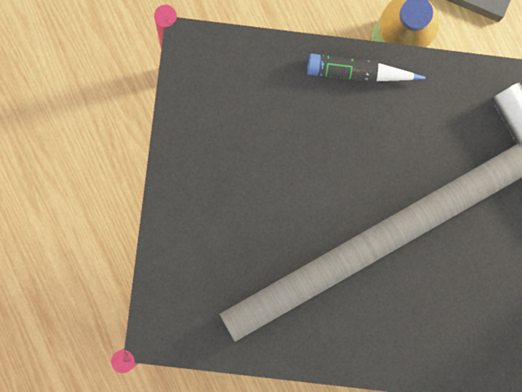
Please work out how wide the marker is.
about 1.6 cm
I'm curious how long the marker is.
about 9.6 cm
